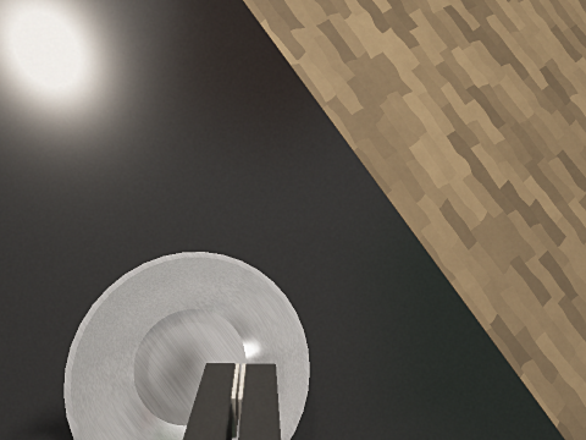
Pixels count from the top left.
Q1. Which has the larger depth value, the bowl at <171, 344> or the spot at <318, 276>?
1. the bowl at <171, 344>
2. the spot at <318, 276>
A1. 2. the spot at <318, 276>

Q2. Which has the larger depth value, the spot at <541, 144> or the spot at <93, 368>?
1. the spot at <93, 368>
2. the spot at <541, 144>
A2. 2. the spot at <541, 144>

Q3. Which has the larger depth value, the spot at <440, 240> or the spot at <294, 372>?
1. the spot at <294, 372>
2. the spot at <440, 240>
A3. 2. the spot at <440, 240>

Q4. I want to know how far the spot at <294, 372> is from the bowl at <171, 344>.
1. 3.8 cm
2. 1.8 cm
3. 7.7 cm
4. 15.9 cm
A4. 3. 7.7 cm

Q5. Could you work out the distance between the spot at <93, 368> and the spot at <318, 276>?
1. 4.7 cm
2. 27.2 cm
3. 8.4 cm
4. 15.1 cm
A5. 4. 15.1 cm

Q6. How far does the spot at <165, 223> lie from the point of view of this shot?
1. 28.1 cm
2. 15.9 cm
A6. 1. 28.1 cm

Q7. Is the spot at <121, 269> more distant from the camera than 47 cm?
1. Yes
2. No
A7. 2. No

